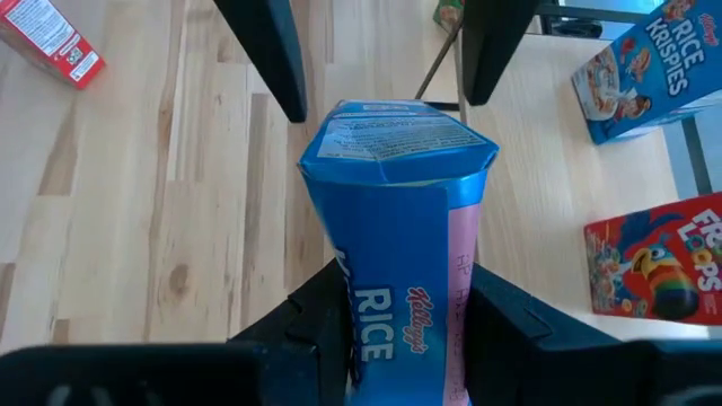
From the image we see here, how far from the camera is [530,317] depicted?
0.214ft

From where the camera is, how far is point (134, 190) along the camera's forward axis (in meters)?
0.400

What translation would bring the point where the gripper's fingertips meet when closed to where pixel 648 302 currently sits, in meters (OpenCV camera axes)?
(0.178, 0.048, 0.134)

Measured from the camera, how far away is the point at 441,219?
0.070 meters

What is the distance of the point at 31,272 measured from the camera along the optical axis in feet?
1.202

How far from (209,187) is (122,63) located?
18.7 cm

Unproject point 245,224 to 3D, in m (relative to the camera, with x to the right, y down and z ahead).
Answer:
(-0.137, 0.024, 0.409)

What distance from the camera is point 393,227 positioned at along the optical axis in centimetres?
7.0

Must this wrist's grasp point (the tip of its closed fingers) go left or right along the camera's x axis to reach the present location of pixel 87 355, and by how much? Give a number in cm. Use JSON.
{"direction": "left", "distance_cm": 3.8}

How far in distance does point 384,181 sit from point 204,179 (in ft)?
1.287

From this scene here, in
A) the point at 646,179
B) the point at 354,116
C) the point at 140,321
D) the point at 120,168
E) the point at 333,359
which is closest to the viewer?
the point at 333,359

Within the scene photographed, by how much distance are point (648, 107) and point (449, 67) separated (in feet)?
0.889

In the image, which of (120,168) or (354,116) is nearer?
(354,116)

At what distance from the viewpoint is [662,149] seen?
33.4 cm

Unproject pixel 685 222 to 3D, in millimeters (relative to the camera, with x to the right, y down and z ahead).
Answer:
(194, 12, 221)

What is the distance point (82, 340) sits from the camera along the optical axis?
1.181 feet

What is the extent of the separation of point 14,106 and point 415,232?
20.85 inches

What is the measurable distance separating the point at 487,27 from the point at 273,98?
15.90 inches

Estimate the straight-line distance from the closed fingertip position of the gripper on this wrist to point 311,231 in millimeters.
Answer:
319

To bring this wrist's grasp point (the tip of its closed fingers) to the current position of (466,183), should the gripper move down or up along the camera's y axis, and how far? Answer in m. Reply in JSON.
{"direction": "up", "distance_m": 0.022}

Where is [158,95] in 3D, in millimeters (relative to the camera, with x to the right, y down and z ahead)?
(-246, -127, 427)

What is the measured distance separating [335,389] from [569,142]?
32.3 centimetres

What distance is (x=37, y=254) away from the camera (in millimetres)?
371

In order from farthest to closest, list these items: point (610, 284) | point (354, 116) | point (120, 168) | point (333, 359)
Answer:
1. point (120, 168)
2. point (610, 284)
3. point (354, 116)
4. point (333, 359)

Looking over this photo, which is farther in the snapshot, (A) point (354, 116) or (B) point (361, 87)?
(B) point (361, 87)

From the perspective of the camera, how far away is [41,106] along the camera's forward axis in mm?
404

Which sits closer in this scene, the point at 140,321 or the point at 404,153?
the point at 404,153
